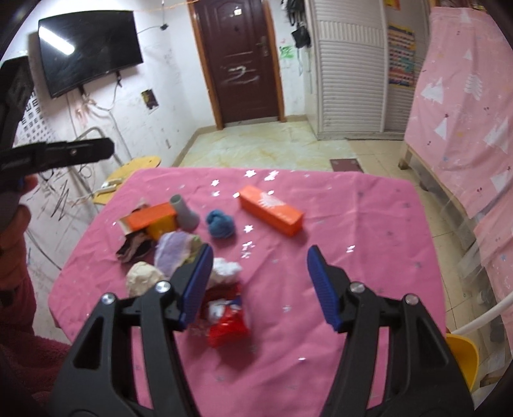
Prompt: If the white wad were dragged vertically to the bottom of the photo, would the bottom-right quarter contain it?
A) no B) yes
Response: A

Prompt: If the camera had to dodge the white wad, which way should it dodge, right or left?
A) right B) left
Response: A

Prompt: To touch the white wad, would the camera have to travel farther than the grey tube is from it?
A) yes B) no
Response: B

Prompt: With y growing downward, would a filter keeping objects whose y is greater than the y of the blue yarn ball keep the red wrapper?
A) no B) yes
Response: B

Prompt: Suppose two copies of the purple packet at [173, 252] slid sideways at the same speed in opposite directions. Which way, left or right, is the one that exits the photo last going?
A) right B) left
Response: A

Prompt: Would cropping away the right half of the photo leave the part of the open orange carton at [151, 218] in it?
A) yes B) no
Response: A

